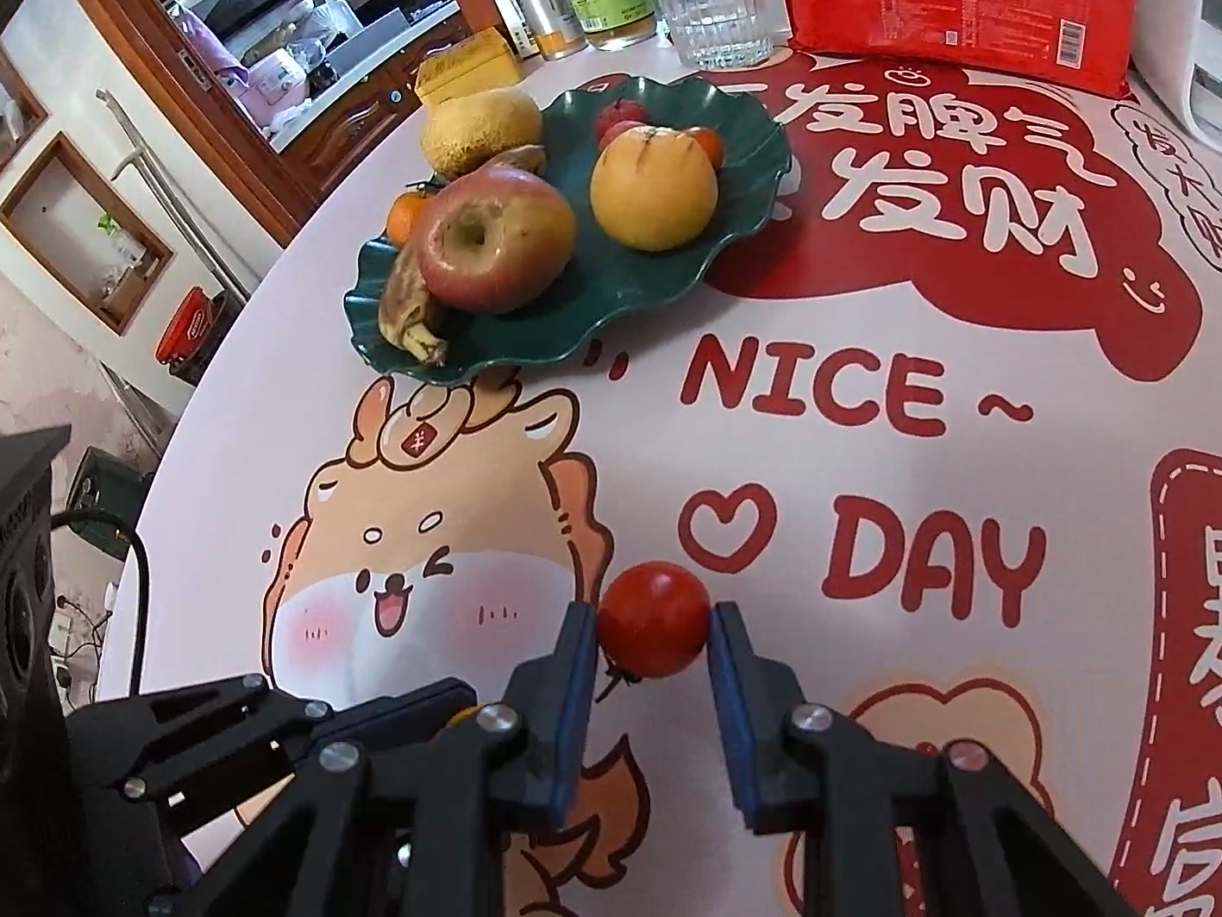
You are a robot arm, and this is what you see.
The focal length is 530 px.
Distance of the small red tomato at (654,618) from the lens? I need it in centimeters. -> about 11.2 cm
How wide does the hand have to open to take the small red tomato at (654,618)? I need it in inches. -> about 1.0 in
